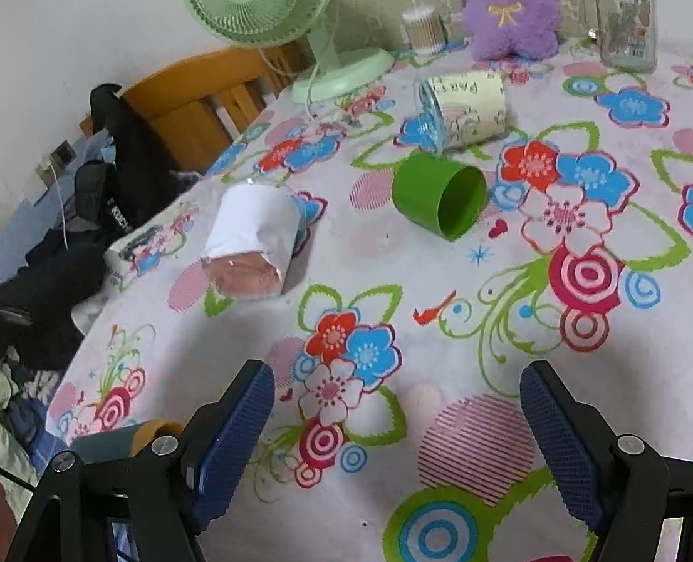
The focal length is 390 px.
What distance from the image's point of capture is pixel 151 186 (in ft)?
3.058

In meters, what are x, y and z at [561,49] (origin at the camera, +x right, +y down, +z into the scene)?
(0.287, -0.321, 0.401)

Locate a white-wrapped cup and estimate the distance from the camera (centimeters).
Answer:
[250,240], 26.0 centimeters

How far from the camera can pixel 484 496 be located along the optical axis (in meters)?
0.156

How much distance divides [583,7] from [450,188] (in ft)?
1.442

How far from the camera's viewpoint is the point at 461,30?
1.663 ft

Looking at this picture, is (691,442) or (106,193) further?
(106,193)

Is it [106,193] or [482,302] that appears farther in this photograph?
[106,193]

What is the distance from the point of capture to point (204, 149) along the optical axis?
37.38 inches

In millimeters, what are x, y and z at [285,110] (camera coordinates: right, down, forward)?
(-101, -263, 557)

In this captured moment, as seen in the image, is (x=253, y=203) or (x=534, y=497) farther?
(x=253, y=203)

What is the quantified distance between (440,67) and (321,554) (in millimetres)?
557

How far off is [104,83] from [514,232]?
1136 millimetres

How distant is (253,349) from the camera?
0.274 metres

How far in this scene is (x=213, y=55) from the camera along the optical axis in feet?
2.242

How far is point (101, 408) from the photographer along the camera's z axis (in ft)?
0.983

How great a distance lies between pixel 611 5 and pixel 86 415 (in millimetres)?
712

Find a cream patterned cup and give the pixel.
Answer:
[462, 109]

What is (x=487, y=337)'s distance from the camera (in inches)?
8.21

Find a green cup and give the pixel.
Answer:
[440, 201]
